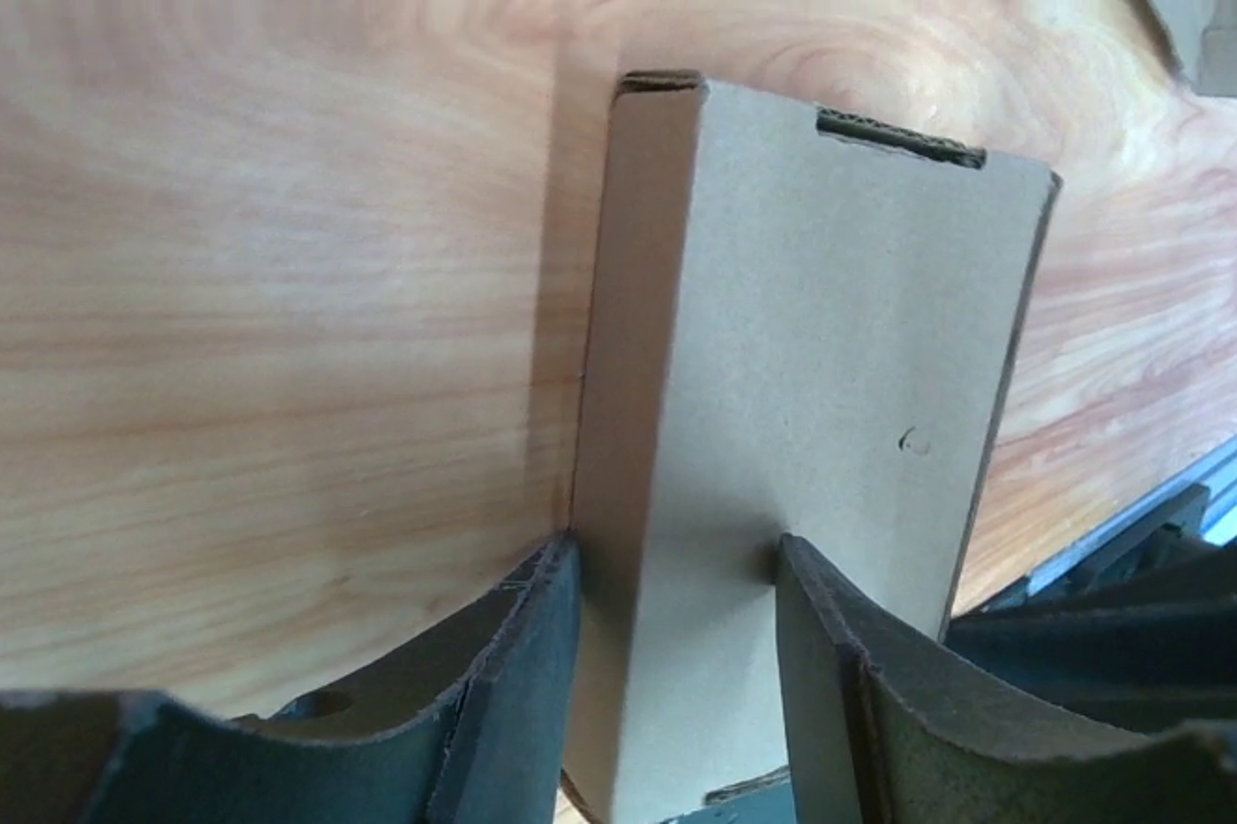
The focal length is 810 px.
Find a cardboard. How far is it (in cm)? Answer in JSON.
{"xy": [819, 241], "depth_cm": 13.5}
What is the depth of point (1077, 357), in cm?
30.8
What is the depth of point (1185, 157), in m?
0.328
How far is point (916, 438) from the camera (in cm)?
16.8
